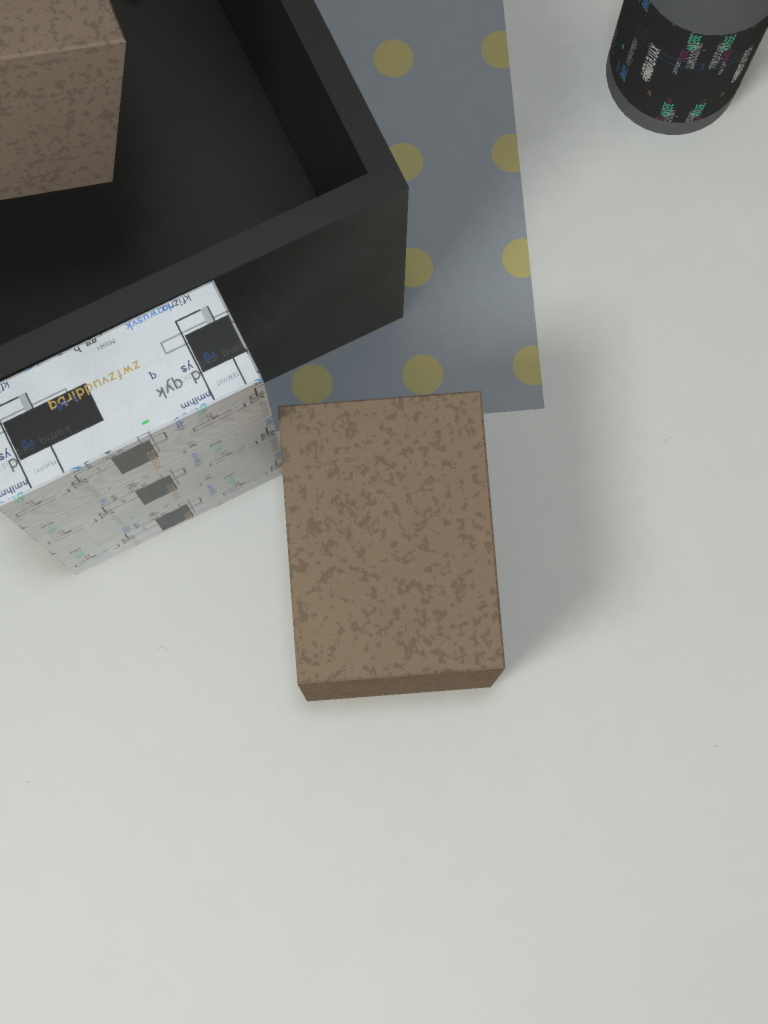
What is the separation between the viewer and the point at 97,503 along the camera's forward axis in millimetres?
708

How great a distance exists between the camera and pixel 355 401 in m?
0.727

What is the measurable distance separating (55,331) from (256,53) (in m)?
0.204

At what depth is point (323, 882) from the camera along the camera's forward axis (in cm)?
79.5

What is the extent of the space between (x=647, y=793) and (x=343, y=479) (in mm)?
189

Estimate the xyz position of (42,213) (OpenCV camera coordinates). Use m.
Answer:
(-0.141, -0.123, 0.834)

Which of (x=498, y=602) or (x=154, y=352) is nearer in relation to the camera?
(x=154, y=352)

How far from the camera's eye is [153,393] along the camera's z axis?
2.133 ft

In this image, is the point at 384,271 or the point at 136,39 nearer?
the point at 384,271

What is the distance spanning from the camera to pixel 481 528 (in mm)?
720

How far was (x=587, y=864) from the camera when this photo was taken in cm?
79.6

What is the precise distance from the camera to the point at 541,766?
802mm

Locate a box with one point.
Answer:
[135, 431]

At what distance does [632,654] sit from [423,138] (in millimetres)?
231

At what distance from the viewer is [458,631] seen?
2.343 feet

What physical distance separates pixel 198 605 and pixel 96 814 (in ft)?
0.302

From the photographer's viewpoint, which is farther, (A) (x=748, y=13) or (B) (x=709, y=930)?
(B) (x=709, y=930)

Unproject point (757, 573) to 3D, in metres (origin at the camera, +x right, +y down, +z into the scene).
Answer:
(0.151, 0.025, 0.815)
